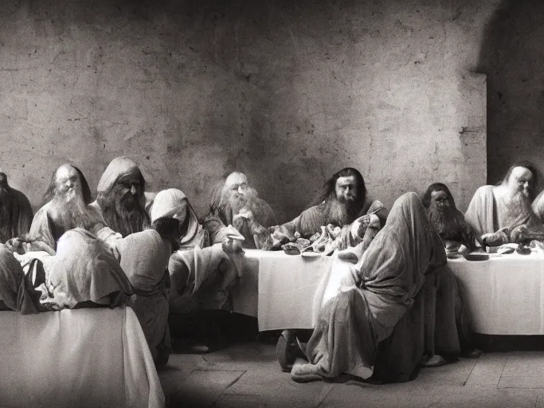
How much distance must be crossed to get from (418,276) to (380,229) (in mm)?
428

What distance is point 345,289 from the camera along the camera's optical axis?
6.31m

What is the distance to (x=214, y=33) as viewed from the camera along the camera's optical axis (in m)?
10.1

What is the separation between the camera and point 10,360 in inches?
213

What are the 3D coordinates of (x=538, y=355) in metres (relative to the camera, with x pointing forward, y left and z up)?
(7.20, -1.94, -1.10)

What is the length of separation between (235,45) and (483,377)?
480 centimetres

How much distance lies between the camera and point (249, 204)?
8731 millimetres

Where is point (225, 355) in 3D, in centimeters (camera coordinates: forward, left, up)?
(740, 35, -113)

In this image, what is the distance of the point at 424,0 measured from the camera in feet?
32.1

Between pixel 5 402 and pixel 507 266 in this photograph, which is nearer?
pixel 5 402

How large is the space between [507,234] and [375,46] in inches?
106

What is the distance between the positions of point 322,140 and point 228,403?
4471 mm

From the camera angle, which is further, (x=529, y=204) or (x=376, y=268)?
(x=529, y=204)

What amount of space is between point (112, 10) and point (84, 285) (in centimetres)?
531

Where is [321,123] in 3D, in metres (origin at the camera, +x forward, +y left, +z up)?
(10.02, -0.50, 0.81)

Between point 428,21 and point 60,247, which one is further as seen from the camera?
point 428,21

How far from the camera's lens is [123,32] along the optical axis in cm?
1000

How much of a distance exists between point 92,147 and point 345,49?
2.72m

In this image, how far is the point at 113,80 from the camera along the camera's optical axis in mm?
10003

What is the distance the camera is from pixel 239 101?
10.1 meters

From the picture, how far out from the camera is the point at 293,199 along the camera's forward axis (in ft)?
33.2

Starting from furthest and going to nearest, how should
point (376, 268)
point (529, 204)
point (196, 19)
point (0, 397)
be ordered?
point (196, 19) > point (529, 204) > point (376, 268) > point (0, 397)

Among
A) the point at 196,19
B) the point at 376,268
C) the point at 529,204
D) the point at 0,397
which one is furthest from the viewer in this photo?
the point at 196,19
